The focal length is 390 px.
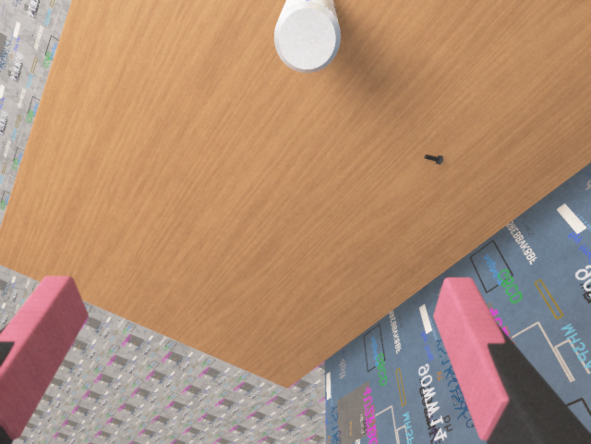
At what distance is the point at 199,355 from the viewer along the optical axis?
6.824 feet

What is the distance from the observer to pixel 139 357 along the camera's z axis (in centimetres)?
211.4

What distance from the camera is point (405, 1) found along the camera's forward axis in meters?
0.41

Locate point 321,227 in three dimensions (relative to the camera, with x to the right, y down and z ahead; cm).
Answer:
(3.9, 0.8, 59.0)

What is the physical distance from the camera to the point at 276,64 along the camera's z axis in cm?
45.3

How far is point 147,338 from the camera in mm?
2010

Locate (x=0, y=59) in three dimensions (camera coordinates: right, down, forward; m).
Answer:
(-0.904, -0.497, 1.208)

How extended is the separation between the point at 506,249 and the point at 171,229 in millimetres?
571

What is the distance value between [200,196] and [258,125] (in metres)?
0.14

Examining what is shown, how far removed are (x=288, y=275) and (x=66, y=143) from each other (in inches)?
14.70

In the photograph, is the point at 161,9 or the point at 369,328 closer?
the point at 161,9

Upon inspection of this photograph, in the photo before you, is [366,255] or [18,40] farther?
[18,40]

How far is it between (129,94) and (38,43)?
0.97 metres

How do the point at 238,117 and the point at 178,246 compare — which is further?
the point at 178,246

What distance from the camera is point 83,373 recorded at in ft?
7.32

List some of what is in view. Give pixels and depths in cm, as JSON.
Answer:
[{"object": "bolt", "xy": [435, 158], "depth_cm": 50.6}, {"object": "can", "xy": [307, 34], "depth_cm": 30.9}]

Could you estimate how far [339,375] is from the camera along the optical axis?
91.7 cm

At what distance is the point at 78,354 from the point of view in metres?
2.12
